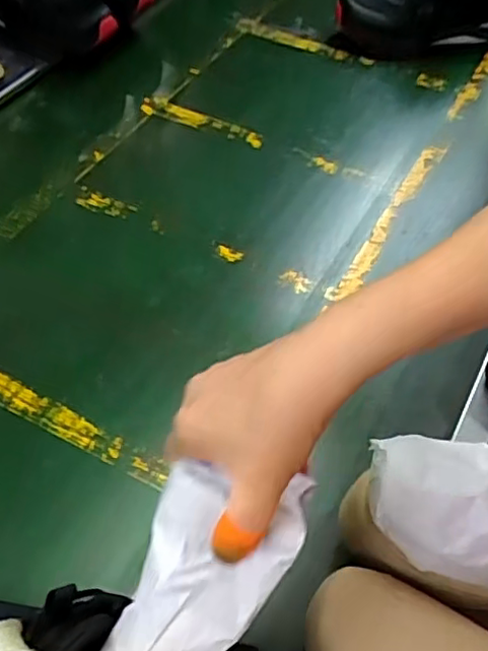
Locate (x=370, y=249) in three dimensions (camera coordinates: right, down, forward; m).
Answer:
(0.158, -0.090, 0.805)

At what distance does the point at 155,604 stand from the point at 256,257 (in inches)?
20.49

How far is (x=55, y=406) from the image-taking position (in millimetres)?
641

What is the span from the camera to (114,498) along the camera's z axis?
1.904ft

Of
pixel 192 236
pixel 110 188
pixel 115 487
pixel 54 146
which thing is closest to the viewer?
pixel 115 487

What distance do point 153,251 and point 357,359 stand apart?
1.835 feet

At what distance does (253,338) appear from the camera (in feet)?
2.390

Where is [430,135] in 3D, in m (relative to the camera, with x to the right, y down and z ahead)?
(0.273, -0.271, 0.967)

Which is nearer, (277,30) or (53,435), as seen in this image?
(53,435)

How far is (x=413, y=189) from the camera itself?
887 millimetres

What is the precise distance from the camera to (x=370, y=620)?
42.4cm

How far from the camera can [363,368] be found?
11.31 inches

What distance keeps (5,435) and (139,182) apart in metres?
0.417

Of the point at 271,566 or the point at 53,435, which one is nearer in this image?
the point at 271,566

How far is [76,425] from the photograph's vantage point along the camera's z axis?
0.626 m

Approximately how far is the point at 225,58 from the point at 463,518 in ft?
2.973

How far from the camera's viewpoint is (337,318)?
292mm

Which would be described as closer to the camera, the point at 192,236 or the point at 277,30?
the point at 192,236

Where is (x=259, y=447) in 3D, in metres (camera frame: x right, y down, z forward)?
(0.007, 0.059, 0.295)

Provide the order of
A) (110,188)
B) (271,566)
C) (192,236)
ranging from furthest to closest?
(110,188)
(192,236)
(271,566)

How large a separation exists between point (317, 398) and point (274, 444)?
30 millimetres

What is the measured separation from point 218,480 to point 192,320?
42.2cm

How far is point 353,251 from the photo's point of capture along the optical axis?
0.817 meters
